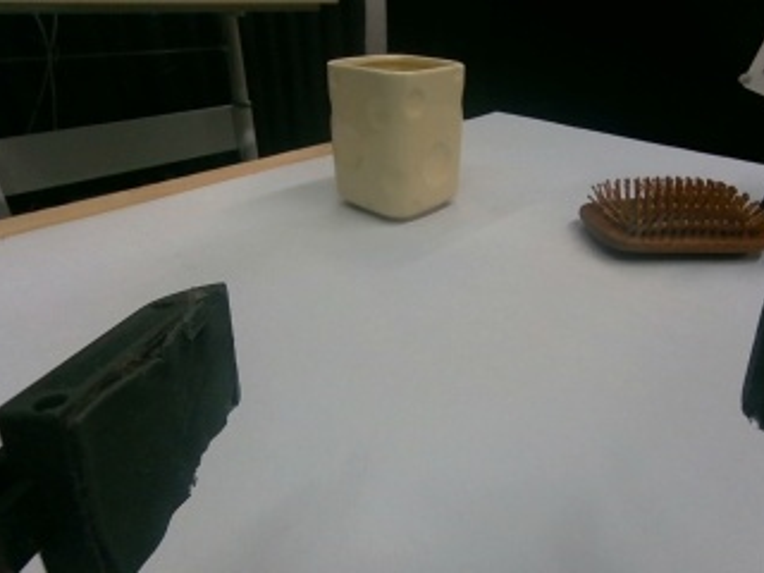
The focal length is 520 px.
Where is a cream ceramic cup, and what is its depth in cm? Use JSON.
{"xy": [395, 89], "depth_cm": 34.7}
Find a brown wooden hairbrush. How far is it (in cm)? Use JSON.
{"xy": [662, 216], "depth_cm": 36.1}
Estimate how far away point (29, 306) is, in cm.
28.5
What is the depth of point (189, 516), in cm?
17.8
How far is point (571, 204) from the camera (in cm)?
44.8
